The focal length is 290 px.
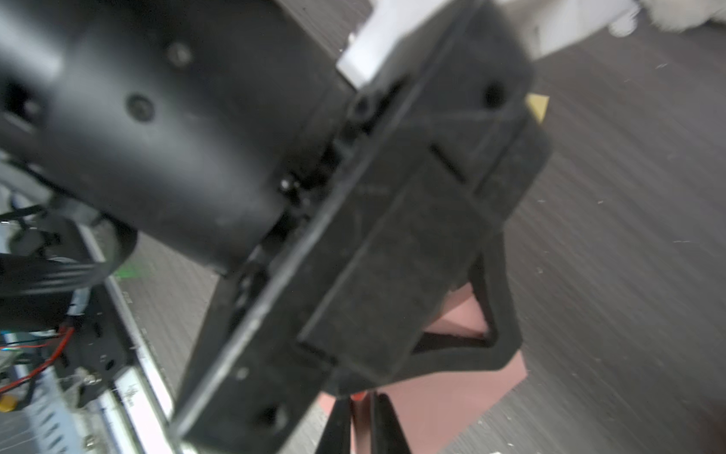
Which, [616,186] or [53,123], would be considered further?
[616,186]

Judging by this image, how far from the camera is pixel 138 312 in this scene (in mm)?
280

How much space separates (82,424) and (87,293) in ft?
0.360

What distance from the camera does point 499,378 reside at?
0.112 metres

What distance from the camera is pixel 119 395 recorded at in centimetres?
26.2

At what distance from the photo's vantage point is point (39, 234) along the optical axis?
1.012 feet

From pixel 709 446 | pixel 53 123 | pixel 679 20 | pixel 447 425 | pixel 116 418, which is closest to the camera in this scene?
pixel 53 123

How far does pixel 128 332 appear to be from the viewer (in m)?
0.275

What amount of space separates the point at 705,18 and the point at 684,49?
0.066 ft

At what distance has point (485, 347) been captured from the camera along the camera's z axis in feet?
0.322

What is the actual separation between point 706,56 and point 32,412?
658 mm

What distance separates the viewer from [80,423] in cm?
25.7

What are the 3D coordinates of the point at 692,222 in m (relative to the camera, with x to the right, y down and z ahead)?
(0.241, -0.002, 0.208)

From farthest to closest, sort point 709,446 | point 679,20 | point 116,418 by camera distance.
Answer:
point 116,418, point 679,20, point 709,446

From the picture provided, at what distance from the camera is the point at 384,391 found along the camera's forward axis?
9.3 cm

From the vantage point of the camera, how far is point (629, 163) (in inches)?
8.91

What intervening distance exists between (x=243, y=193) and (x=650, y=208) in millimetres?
289

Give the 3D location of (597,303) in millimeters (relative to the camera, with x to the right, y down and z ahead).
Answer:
(173, 53, 207)

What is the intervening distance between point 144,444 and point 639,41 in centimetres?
53.5

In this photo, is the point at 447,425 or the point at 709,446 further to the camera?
the point at 709,446

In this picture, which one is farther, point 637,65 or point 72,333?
point 72,333

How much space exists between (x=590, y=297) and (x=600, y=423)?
0.260ft

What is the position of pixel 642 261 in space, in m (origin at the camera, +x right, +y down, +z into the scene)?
(0.206, 0.024, 0.208)
